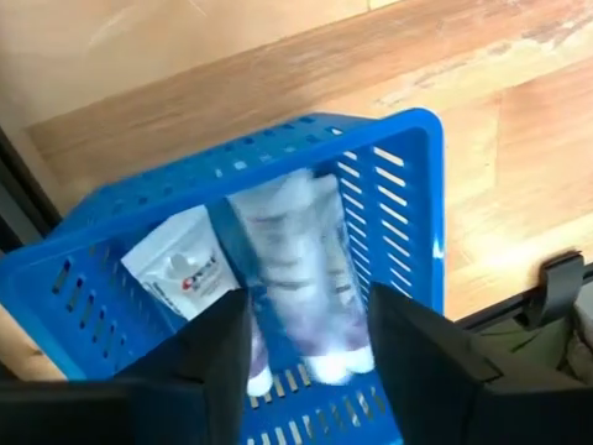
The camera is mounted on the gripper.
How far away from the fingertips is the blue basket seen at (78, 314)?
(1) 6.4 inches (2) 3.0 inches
2
